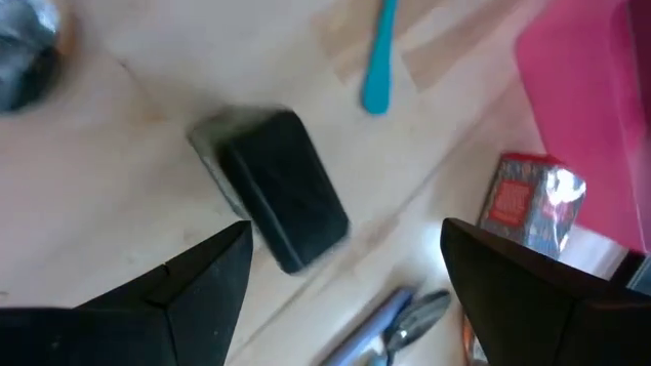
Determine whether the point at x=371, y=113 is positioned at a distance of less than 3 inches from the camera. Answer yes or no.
No.
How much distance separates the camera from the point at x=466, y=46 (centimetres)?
25.2 centimetres.
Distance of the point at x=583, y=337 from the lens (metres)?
0.061 metres.
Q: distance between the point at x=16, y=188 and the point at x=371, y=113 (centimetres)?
18.9 centimetres.
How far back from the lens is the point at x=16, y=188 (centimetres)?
14.3 centimetres.
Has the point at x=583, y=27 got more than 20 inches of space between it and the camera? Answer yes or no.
No.
